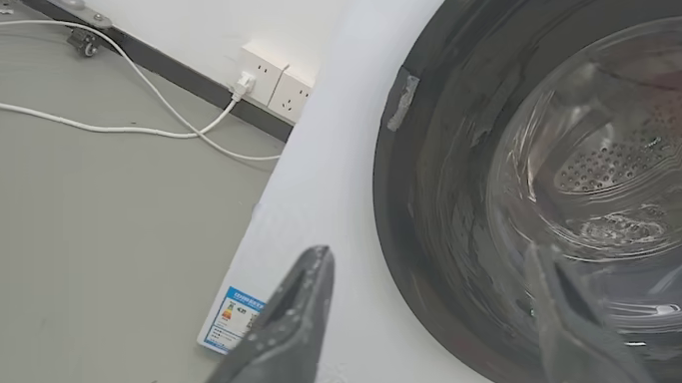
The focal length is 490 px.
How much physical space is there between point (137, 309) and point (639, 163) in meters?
0.646

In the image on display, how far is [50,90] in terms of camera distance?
3.323 feet

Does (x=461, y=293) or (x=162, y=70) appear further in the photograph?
(x=162, y=70)

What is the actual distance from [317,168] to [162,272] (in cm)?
40.7

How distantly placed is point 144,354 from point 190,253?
200 mm

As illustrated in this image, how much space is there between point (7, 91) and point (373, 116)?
0.807 m

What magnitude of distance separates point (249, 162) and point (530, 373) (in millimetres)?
761

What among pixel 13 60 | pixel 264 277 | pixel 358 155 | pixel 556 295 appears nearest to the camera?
pixel 556 295

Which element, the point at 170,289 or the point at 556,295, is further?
the point at 170,289

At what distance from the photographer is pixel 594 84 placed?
389 millimetres

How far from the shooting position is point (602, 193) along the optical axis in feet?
1.481

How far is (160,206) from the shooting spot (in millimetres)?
881

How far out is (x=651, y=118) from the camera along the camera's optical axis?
0.398 m

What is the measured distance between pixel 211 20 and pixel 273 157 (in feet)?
0.996

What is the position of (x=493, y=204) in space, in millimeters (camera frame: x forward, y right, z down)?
(443, 141, 12)

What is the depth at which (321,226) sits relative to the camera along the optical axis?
1.655ft

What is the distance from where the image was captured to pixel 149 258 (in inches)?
30.86

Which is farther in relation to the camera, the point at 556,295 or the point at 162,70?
the point at 162,70

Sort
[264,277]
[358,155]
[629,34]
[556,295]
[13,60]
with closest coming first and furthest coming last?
[556,295], [629,34], [358,155], [264,277], [13,60]

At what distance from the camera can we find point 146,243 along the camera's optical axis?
80.5 cm

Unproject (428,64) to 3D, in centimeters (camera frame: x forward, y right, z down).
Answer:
(36.7, 6.5, -9.5)

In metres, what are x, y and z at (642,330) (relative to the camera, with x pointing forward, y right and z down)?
(0.454, 0.312, 0.145)

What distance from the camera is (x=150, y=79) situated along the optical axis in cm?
116.9
